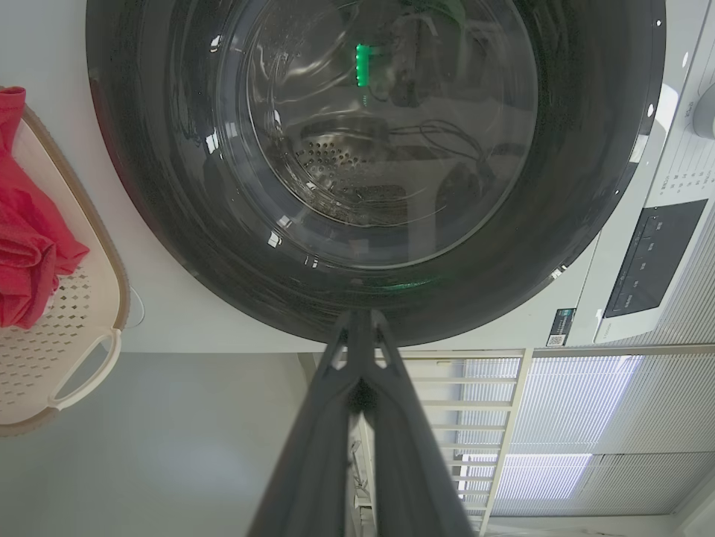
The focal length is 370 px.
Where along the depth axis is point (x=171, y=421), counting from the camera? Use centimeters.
77.8
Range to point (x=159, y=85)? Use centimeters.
32.2
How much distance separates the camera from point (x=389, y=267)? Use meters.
0.424
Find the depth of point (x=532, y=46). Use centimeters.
31.1
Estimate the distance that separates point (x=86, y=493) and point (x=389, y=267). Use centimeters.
61.1
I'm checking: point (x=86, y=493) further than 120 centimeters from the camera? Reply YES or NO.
NO
